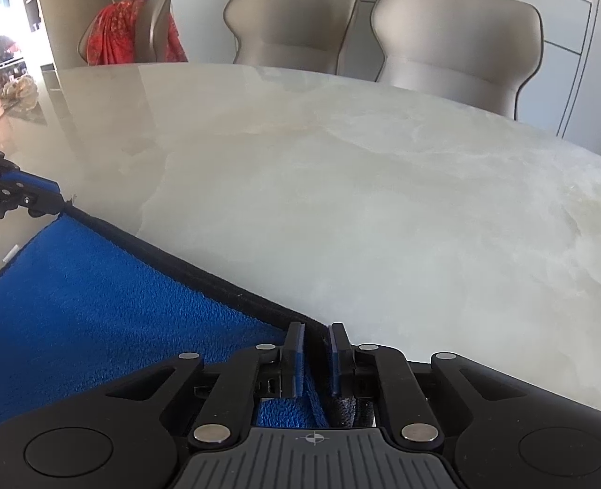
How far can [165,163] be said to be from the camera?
0.31 metres

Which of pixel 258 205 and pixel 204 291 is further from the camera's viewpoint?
pixel 258 205

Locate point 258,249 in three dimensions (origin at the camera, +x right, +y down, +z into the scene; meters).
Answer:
(-0.028, 0.003, 0.230)

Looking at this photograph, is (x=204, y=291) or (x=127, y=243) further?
(x=127, y=243)

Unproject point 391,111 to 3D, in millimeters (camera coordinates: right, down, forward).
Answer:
(100, -147, 361)

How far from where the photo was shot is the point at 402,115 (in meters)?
0.35

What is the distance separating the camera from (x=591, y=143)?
817 mm

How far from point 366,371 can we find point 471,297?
127mm

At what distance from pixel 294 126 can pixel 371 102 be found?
0.10 meters

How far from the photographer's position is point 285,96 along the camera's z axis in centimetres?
40.1

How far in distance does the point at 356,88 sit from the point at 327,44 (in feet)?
2.02

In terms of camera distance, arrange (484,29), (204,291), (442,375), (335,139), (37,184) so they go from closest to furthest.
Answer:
1. (442,375)
2. (204,291)
3. (37,184)
4. (335,139)
5. (484,29)

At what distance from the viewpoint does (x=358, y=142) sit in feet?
1.03

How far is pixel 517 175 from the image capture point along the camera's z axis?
0.27 metres

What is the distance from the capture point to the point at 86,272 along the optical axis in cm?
20.9

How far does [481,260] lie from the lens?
210mm

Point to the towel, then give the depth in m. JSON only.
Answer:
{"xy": [80, 306], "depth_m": 0.190}

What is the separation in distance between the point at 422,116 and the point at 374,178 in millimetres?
138
